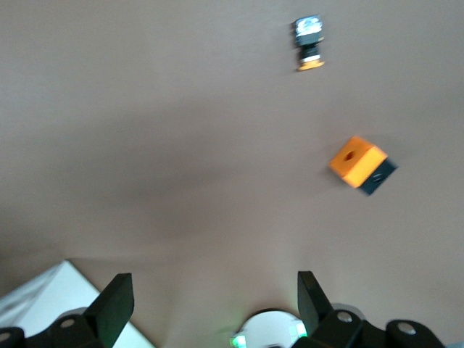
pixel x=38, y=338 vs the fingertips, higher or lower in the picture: lower
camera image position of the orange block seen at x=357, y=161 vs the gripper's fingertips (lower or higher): higher
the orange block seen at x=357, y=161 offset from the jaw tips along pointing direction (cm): 32
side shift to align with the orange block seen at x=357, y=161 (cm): right: 23
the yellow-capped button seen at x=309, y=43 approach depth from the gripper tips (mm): 308
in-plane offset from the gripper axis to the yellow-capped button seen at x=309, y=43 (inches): right: 5; up: 9
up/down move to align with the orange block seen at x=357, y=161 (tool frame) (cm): up: 5
